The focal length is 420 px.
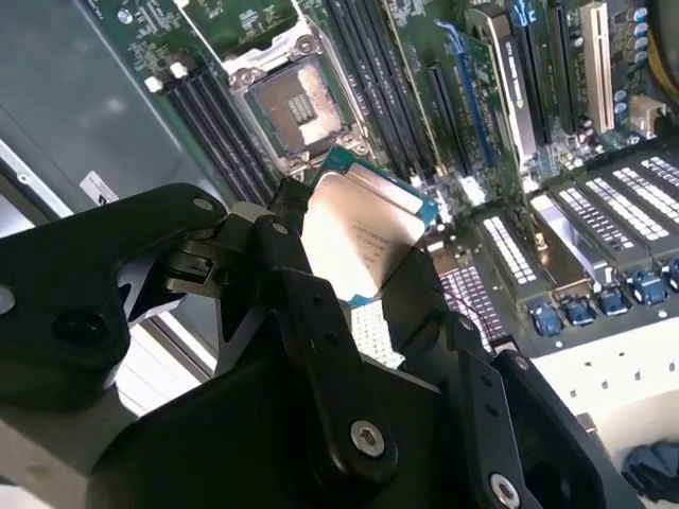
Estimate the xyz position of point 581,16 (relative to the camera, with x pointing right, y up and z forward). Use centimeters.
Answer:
(15.7, 15.4, 26.8)

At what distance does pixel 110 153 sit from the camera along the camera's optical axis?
0.771ft

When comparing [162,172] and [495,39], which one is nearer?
[495,39]

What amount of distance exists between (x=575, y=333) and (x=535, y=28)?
7.84 inches

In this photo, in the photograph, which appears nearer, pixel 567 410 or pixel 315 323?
pixel 315 323

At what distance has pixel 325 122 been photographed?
0.30m

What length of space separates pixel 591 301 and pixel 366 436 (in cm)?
25.8

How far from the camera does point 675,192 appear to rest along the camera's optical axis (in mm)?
284

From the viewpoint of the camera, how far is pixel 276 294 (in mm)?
87

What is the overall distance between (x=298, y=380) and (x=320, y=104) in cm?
25.8

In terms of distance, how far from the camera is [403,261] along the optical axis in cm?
15.2

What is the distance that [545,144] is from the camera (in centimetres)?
32.2

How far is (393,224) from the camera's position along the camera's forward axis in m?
0.14

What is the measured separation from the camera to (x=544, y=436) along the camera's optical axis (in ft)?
0.31

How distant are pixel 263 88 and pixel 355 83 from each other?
6.4cm

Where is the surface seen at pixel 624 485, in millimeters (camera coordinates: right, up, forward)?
(59, -47, 85)

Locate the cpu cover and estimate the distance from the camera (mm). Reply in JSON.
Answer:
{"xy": [265, 50], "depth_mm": 270}

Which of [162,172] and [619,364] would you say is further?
[619,364]
